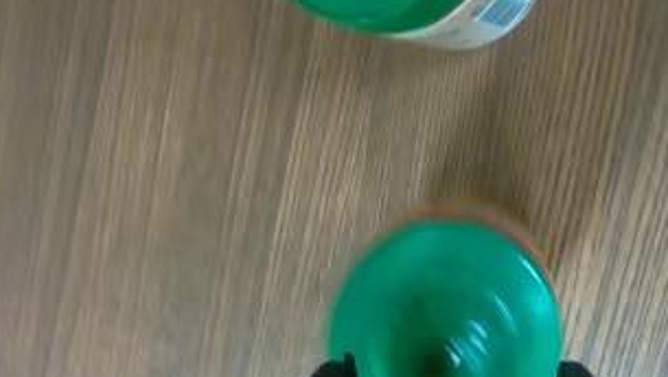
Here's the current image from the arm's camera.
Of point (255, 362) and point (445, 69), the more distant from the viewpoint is point (255, 362).
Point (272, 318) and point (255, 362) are 0.023 meters apart.
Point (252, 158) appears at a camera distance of 0.326 meters.
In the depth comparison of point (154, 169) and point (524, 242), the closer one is point (524, 242).
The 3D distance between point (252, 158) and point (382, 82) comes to 0.073 meters.
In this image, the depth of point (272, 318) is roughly 0.328 meters.
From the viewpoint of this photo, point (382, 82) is 0.289 meters away.
